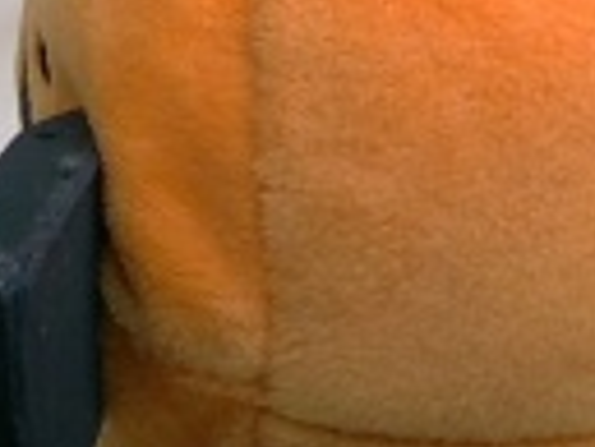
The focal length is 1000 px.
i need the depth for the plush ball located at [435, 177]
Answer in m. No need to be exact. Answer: The plush ball located at [435, 177] sits about 0.08 m away.
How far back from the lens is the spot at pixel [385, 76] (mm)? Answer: I'd say 77 mm.
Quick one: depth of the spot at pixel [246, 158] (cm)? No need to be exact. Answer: Close to 8 cm.
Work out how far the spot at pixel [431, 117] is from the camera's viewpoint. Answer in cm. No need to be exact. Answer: 8 cm or so.
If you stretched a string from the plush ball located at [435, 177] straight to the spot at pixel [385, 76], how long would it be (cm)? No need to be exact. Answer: The distance is about 1 cm.
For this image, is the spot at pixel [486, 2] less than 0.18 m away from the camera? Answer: Yes
